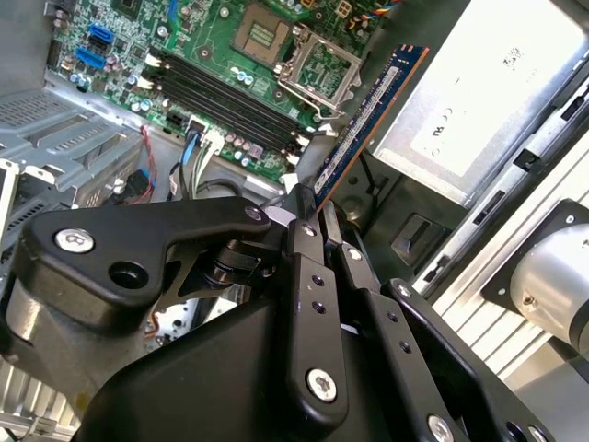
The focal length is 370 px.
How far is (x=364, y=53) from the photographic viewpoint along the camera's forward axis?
33.3cm

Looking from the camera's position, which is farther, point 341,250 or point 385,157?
point 385,157

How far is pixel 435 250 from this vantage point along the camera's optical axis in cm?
26.5

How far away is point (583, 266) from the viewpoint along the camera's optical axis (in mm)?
418

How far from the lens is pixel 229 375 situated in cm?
6.3

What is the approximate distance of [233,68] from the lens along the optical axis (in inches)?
13.12

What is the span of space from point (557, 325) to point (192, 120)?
1.544 ft

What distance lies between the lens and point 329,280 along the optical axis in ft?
0.317

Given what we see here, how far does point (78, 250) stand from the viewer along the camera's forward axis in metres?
0.064

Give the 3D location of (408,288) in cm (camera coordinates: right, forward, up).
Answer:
(3.7, 11.8, -2.2)

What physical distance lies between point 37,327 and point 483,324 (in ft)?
1.917

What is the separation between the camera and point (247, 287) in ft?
0.369

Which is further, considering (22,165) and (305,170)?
(305,170)

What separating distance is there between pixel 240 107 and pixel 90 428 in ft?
1.065

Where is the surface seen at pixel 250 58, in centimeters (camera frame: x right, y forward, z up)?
(-3.9, 33.0, 14.7)

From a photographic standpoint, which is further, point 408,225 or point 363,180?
point 363,180

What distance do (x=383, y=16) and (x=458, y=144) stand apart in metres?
0.163

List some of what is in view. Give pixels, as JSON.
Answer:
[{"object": "ram", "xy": [368, 121]}]
